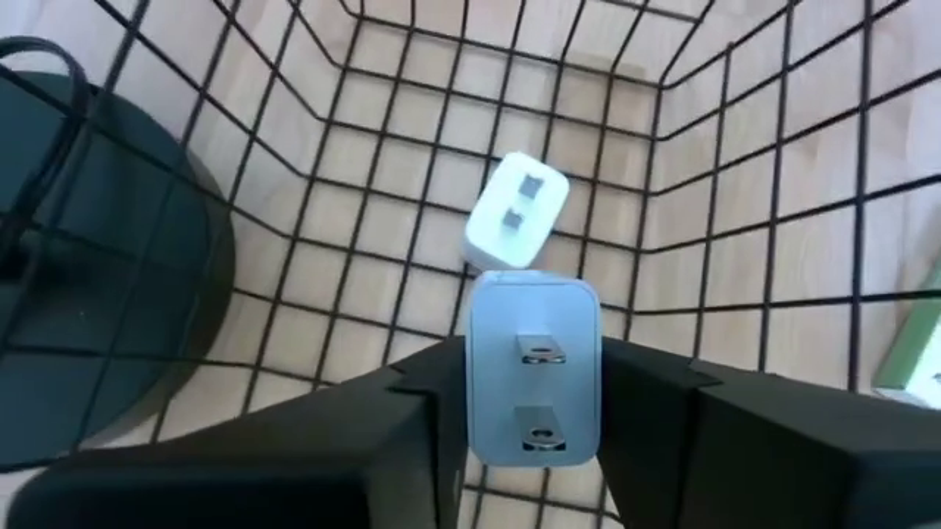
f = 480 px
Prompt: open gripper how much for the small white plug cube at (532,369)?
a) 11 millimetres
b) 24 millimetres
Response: b

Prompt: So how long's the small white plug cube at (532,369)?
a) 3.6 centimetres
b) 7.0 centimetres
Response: a

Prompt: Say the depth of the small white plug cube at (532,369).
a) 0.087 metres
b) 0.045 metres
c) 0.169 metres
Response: a

